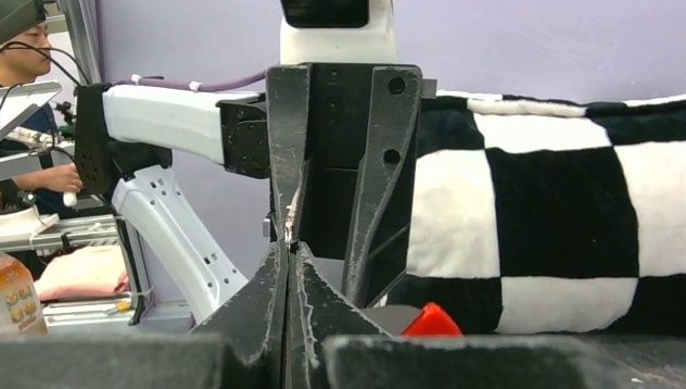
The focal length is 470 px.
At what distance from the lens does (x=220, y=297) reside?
0.47 metres

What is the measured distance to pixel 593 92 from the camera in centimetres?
73.6

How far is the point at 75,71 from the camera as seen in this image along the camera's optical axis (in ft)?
2.27

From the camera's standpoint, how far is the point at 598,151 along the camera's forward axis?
1.916 ft

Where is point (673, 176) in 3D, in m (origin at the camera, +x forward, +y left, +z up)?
(0.567, -0.370, 0.020)

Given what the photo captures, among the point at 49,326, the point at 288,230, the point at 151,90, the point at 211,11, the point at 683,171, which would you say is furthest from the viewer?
the point at 49,326

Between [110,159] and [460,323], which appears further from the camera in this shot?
[460,323]

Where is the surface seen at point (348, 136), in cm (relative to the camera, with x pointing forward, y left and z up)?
(23.2, -0.2, 2.8)

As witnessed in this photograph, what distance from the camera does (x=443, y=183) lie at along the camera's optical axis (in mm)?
596

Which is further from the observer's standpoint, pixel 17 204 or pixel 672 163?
pixel 17 204

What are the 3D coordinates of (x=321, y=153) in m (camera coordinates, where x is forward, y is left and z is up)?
(0.237, 0.011, 0.020)

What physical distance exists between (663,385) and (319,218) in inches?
20.29

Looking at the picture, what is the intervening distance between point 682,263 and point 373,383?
0.66m

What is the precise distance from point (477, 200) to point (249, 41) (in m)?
0.40

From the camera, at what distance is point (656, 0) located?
27.60 inches

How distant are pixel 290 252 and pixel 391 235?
0.10 meters

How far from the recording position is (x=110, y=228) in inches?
45.99

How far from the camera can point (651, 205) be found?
1.841ft

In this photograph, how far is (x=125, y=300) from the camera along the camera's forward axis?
0.83 meters

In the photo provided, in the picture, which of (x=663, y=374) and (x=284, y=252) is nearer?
(x=284, y=252)

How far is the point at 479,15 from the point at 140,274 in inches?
26.84

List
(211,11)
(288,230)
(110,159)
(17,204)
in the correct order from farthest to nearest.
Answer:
(17,204), (211,11), (110,159), (288,230)

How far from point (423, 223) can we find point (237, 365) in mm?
567
